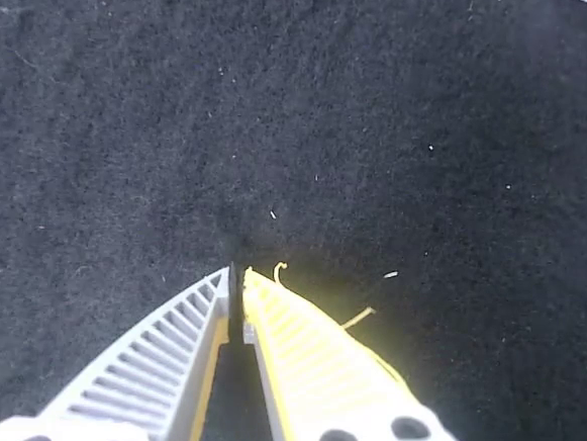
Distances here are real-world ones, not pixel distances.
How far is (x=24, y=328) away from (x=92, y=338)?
21mm

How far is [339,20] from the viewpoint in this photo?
158 mm

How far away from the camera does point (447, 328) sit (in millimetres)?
154

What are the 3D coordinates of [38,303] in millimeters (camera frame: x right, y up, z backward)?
(-81, -27, -145)

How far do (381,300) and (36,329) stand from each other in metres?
0.11

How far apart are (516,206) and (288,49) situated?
94 mm

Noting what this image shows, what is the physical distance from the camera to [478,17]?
6.35 inches

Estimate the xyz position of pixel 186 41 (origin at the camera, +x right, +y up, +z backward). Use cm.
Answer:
(-3.6, 6.0, -15.3)

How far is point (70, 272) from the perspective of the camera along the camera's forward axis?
146 mm

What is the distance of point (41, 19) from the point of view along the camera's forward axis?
0.15m

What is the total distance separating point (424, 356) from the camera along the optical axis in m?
0.15

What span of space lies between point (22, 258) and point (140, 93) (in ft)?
0.21

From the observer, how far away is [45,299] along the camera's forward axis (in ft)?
0.48

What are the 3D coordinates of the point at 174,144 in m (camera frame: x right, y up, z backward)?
(-0.040, 0.025, -0.151)

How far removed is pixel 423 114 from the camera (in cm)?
15.8

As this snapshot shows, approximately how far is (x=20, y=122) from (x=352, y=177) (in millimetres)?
110

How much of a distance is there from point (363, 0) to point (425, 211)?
0.248 ft

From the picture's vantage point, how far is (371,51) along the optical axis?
0.16 metres
